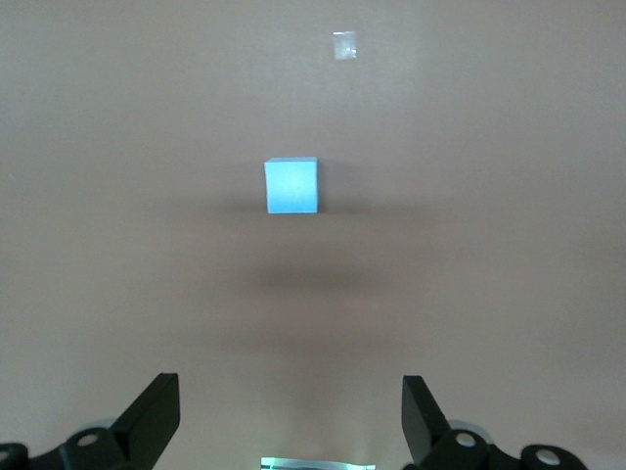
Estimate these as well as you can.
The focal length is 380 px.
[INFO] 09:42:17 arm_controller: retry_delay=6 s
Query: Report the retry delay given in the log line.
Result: The retry delay is 6 s.
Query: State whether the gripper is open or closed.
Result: It is open.
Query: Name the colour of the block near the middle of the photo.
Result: Light blue.
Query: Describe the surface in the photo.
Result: It is a plain, smooth, greyish-beige surface with a slight sheen.
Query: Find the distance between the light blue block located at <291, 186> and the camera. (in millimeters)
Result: 447 mm
